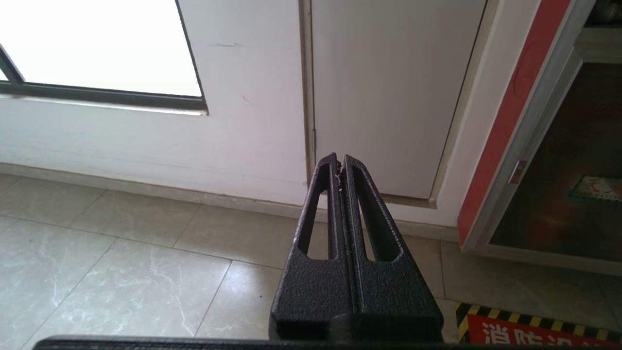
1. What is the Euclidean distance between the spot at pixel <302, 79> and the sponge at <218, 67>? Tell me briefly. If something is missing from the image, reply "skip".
skip
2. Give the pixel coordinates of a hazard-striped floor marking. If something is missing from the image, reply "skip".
<534, 327>
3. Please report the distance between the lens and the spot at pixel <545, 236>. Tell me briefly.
The camera is 107.6 cm from the spot at pixel <545, 236>.
